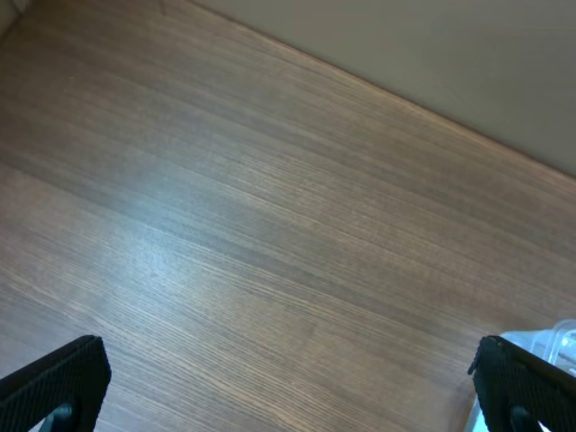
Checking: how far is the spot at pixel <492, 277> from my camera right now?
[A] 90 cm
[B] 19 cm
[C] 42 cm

[C] 42 cm

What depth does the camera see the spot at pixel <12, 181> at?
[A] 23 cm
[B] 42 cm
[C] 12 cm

[B] 42 cm

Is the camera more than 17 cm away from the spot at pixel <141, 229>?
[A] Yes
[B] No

[A] Yes

